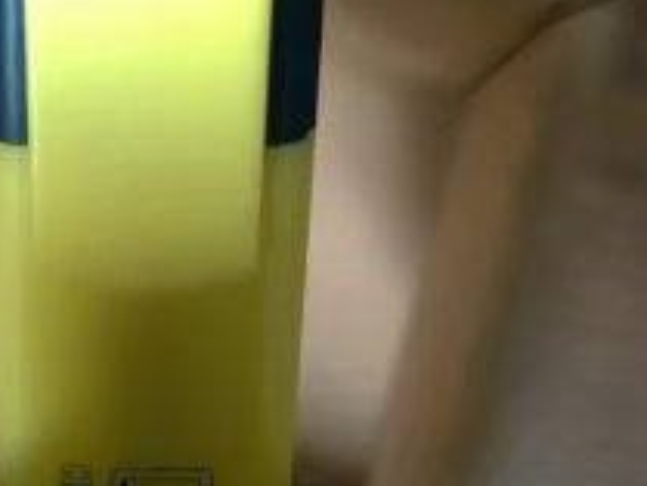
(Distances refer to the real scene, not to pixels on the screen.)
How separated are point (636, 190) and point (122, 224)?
154mm

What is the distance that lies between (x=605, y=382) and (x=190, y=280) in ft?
0.498

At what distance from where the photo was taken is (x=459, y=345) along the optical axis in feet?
0.663

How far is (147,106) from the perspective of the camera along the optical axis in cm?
6.8

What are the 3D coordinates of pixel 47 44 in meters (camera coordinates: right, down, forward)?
(-0.019, -0.013, 0.065)

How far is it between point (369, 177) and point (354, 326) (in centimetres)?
3.0

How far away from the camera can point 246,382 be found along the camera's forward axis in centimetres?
7.5

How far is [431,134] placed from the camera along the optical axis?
203 millimetres

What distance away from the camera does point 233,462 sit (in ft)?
0.251

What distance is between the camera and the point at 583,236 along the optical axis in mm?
206

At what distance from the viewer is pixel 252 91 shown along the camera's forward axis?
0.068 metres

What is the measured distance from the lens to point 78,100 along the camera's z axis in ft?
0.219

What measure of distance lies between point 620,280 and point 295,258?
143mm

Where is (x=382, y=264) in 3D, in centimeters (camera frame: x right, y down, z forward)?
(1.0, 0.4, 20.4)

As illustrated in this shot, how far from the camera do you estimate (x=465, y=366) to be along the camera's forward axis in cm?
20.4

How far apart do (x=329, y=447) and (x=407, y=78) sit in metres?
0.074

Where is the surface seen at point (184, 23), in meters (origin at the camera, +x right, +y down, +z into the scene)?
(-0.009, -0.015, 0.066)
